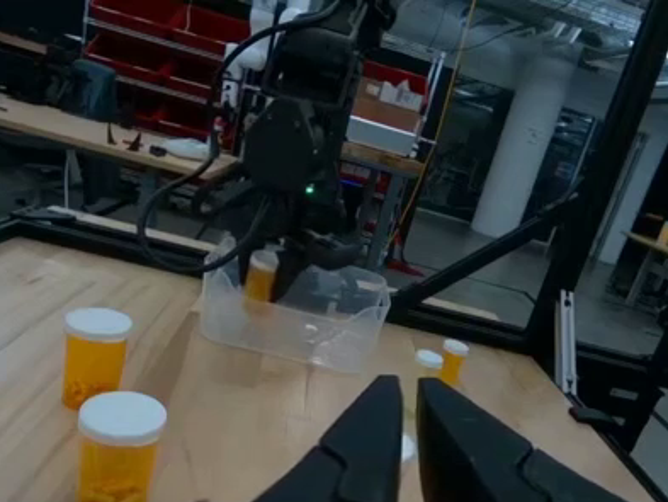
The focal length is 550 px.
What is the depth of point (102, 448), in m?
0.284
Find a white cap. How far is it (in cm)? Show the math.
Position in the image: (124, 416)
Edges: (79, 419), (165, 419)
Size in the image = 165 − 79 = 86 px
True size ≈ 4.3 cm
Distance from the camera = focal length × true size ÷ size in the image = 550 × 4.3 ÷ 86 = 27.5 cm
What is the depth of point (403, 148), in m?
2.201
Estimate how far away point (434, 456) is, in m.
0.088
